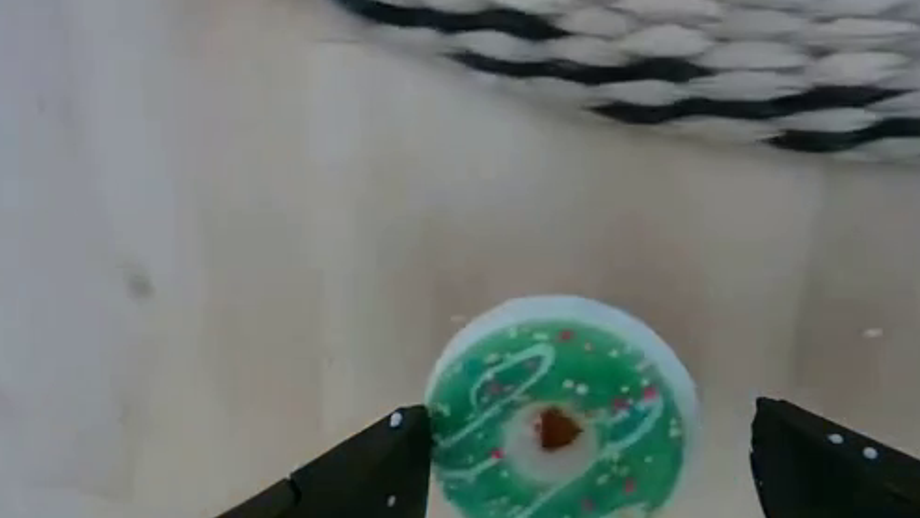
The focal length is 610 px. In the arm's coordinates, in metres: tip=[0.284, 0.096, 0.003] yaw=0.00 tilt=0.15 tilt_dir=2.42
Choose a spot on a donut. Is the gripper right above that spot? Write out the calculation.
Donut: pixel (559, 388)
Where the gripper would land: (586, 417)
Error right in the image ~ -0.005 m
Error up in the image ~ 0.008 m
Image right, in the arm's axes = (cos(yaw), sin(yaw)) = (cos(0.00), sin(0.00)) = (1.000, 0.000)
Image up, in the arm's axes = (-sin(yaw), cos(yaw)) = (0.000, 1.000)
Move = error right * image right + error up * image up = -0.005 * (1.000, 0.000) + 0.008 * (0.000, 1.000) = (-0.005, 0.008) m
Target = tip + move = (0.284, 0.096) + (-0.005, 0.008) = (0.279, 0.104) m
Length of the move = sqrt((-0.005)**2 + 0.008**2) = 0.009 m
Lined up (within 0.02 m)? 0.009 < 0.02, so yes
